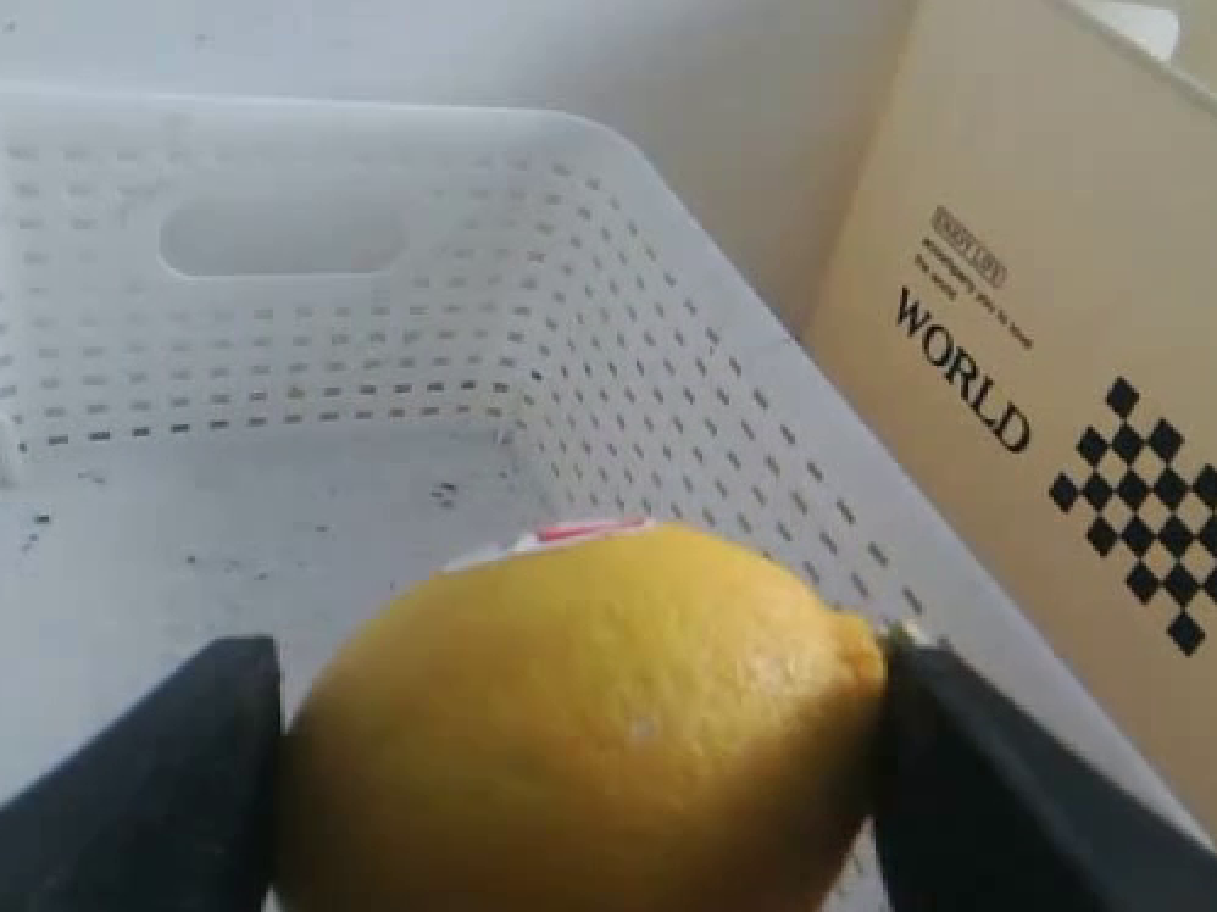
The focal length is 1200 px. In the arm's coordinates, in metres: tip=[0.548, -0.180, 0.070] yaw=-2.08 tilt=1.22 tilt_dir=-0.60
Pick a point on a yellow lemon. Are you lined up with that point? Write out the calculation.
Yellow lemon: at (579, 779)
Spot straight below the gripper: (598, 728)
Offset right in the image ≈ -0.006 m
Offset up in the image ≈ -0.017 m
Image right, in the arm's axes = (cos(yaw), sin(yaw)) = (cos(-2.08), sin(-2.08)) = (-0.487, -0.873)
Image up, in the arm's axes = (-sin(yaw), cos(yaw)) = (0.873, -0.487)
Move = offset right * image right + offset up * image up = -0.006 * (-0.487, -0.873) + (-0.017) * (0.873, -0.487) = (-0.012, 0.014) m
New position = tip + move = (0.548, -0.180) + (-0.012, 0.014) = (0.536, -0.166) m
Distance to move = sqrt((-0.012)^2 + 0.014^2) = 0.018 m
Lined up (within 0.02 m)? 0.018 < 0.02, so yes
